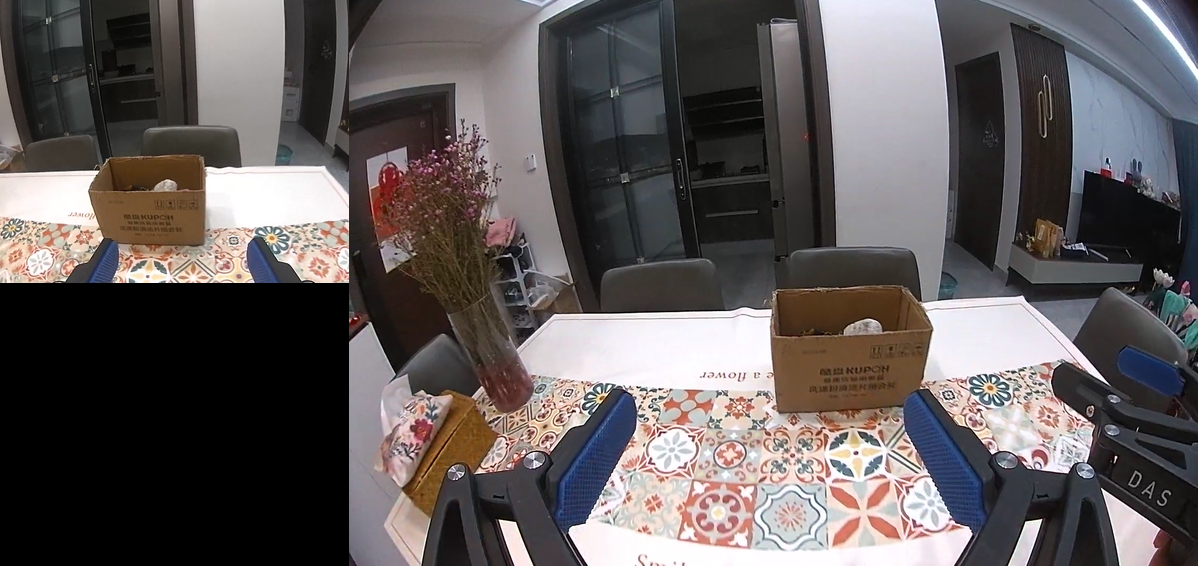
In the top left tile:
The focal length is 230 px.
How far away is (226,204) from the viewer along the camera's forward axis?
1.922ft

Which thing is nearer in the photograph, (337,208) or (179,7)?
(337,208)

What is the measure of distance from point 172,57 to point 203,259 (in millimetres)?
1471

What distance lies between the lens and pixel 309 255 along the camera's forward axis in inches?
15.30

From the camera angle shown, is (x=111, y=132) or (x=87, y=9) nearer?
(x=87, y=9)

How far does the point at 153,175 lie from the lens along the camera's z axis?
559mm

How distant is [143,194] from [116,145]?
2.564 meters

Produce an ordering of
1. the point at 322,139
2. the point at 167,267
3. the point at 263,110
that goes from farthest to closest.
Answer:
the point at 322,139
the point at 263,110
the point at 167,267

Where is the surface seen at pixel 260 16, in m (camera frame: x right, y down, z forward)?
(0.534, -0.836, 1.251)

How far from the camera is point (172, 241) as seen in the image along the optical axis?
45.7 cm

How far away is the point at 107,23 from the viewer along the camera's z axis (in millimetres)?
3232

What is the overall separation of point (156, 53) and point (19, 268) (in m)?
1.619

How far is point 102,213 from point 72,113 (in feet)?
5.040

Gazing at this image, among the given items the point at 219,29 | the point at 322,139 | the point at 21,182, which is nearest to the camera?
the point at 21,182

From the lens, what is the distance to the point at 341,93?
2.120 m

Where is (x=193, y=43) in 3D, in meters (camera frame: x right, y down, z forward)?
(0.114, -0.638, 1.374)

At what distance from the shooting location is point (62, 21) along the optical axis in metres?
1.445

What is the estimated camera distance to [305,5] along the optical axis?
264.6 cm

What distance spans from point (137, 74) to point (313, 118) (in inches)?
106.04

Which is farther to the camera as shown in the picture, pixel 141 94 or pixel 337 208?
pixel 141 94

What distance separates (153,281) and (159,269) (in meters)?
0.033

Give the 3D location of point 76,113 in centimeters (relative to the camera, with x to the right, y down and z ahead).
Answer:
(-80.0, -25.3, 175.8)

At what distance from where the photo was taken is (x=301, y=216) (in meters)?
0.508
